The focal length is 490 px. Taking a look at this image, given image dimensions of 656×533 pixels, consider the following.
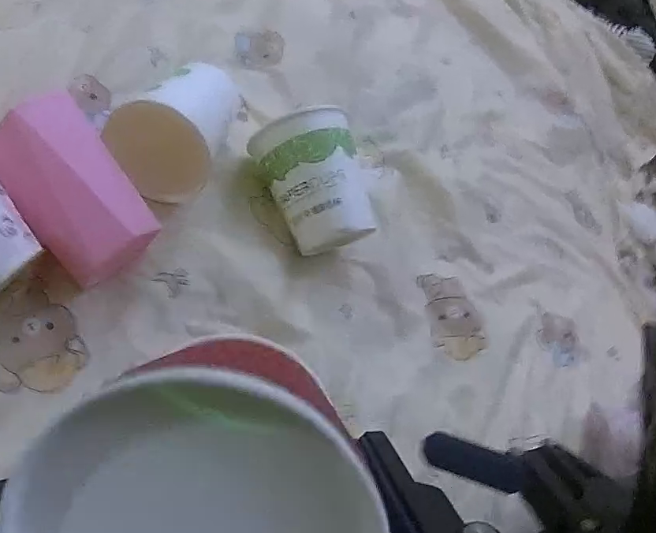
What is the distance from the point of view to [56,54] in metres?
0.296

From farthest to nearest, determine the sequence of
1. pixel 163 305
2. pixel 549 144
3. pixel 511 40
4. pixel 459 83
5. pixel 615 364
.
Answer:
pixel 511 40 > pixel 549 144 > pixel 459 83 > pixel 615 364 > pixel 163 305

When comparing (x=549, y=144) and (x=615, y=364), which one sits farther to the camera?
(x=549, y=144)

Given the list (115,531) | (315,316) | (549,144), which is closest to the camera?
(115,531)

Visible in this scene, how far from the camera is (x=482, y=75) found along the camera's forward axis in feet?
1.921

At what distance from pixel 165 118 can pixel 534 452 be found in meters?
0.260

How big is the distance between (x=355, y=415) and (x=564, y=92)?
581 millimetres

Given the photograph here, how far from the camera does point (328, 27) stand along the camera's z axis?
1.489 ft

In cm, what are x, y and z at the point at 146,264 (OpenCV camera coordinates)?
(-10.4, -0.2, 26.8)

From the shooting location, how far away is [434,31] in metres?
0.580

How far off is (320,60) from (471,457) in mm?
361

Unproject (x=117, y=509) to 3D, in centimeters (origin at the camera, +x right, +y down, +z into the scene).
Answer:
(-2.8, 3.4, 5.7)

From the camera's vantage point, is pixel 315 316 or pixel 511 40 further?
pixel 511 40

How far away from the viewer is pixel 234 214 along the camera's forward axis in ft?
1.021

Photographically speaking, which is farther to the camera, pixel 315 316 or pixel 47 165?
pixel 315 316

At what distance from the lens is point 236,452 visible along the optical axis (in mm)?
65

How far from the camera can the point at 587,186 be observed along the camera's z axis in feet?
1.953

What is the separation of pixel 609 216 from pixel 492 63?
261 mm

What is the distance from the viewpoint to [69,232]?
0.211 m

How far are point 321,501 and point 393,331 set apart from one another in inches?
10.77

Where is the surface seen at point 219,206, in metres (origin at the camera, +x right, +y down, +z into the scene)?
(-0.069, -0.039, 0.308)

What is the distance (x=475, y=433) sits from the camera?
0.322 metres
